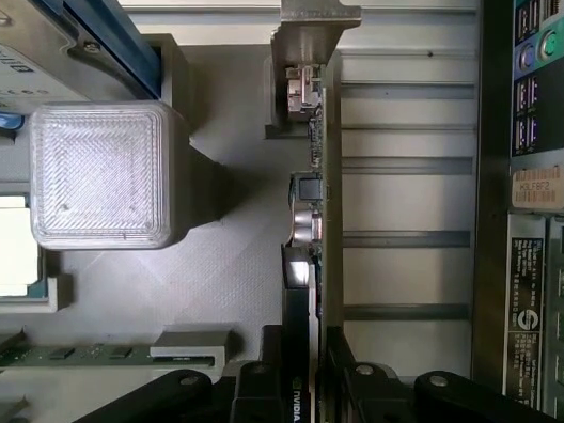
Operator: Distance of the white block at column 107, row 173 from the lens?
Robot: 0.078 metres.
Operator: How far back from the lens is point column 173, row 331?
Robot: 0.217 metres.
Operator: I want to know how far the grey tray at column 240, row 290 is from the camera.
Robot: 0.217 metres.
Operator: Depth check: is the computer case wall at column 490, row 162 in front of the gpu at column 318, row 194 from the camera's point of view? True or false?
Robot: False.
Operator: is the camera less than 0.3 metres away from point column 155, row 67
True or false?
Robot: True.
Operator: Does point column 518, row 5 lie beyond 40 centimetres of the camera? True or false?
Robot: False.
